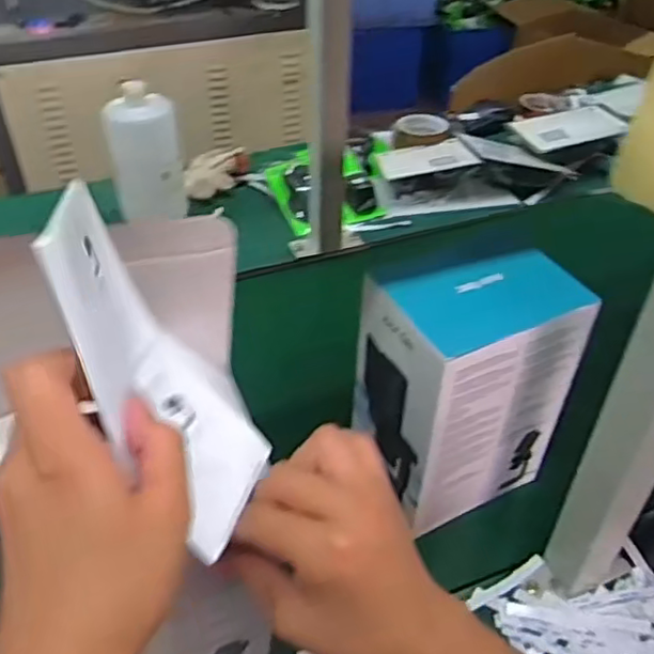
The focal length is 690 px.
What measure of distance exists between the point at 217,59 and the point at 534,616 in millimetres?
1743

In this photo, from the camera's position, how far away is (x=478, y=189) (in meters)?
1.148

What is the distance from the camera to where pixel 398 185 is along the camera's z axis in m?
1.087

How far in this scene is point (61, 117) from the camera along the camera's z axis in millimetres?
1934

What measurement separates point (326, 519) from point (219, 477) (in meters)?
0.059

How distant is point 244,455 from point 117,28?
1.839 meters

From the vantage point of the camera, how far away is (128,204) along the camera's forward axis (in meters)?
1.006

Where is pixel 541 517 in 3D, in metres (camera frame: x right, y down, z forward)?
(0.220, 0.195, 0.704)

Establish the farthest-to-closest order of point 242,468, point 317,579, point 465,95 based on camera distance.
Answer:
point 465,95
point 242,468
point 317,579

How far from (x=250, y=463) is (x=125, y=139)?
0.682 metres

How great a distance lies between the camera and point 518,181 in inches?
43.33

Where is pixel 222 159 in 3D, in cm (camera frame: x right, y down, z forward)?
(-16.9, -27.1, 111.3)

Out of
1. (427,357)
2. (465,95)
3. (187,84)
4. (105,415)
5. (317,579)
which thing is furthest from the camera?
(187,84)

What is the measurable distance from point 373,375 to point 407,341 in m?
0.083

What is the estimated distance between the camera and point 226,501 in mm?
348

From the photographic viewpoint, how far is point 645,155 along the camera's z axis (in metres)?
0.324

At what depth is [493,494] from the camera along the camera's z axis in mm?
650

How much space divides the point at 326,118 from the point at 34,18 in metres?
1.364

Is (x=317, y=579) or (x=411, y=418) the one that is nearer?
(x=317, y=579)

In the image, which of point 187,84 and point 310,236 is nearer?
point 310,236

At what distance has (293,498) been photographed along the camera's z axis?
0.356 metres

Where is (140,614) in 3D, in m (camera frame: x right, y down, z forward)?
(-0.073, 0.112, 0.268)
